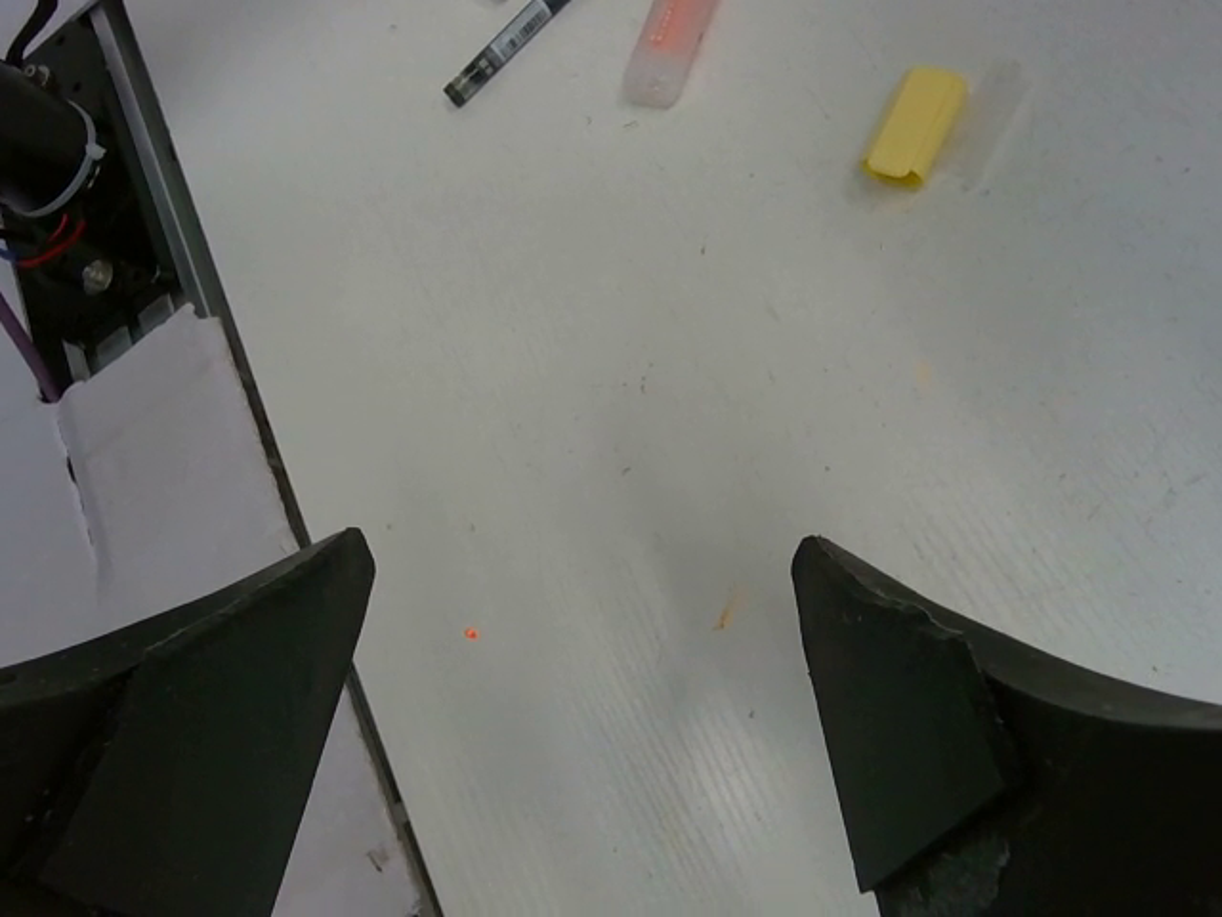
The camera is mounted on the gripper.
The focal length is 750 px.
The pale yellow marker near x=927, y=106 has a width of 2.1 cm.
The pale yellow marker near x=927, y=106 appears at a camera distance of 25.5 cm.
